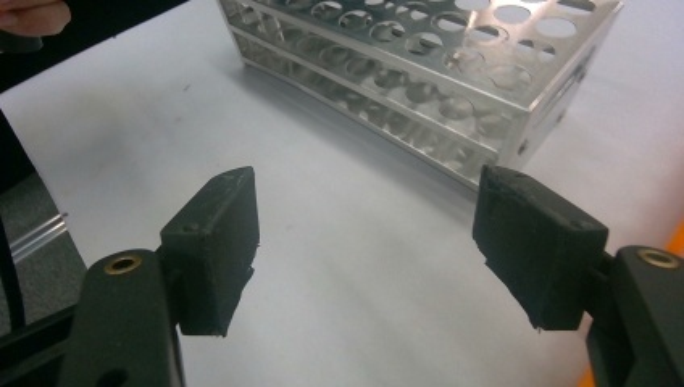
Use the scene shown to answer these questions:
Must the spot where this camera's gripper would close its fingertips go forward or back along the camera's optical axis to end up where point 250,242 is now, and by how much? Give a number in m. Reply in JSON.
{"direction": "back", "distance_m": 0.017}

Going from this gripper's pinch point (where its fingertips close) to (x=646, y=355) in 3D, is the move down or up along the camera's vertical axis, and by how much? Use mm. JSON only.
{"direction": "down", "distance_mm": 18}

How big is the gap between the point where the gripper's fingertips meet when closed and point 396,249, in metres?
0.089

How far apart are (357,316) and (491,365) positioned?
2.54 inches

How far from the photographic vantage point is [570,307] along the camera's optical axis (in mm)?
75

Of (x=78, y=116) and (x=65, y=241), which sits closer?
(x=78, y=116)

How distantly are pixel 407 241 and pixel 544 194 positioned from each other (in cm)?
11.7

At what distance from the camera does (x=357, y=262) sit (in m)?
0.194

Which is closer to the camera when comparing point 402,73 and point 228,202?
point 228,202

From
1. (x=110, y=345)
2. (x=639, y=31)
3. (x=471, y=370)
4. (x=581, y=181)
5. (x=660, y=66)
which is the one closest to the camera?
(x=110, y=345)

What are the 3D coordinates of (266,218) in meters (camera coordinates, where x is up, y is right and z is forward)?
(-0.016, -0.046, 0.218)

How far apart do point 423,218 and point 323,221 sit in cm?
5.9

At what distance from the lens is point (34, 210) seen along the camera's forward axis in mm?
1175

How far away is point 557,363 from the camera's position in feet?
0.506

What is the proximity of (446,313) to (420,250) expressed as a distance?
0.035 meters

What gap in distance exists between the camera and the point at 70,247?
1.075 meters

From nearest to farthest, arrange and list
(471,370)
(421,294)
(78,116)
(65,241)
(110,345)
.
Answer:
1. (110,345)
2. (471,370)
3. (421,294)
4. (78,116)
5. (65,241)

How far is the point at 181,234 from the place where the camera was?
69 millimetres

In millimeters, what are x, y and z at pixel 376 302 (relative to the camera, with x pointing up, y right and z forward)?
(-56, 18, 180)

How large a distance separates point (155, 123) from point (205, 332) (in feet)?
0.850

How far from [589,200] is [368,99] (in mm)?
143

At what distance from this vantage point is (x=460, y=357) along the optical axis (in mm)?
161

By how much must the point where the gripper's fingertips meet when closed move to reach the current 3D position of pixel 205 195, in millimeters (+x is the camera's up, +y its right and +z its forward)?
(6, -42, -27)

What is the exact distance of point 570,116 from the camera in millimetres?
235

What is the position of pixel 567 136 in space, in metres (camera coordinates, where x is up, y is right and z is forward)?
(0.037, 0.146, 0.226)

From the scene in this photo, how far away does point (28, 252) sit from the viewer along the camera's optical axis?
1081 mm

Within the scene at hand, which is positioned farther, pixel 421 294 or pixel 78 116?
pixel 78 116
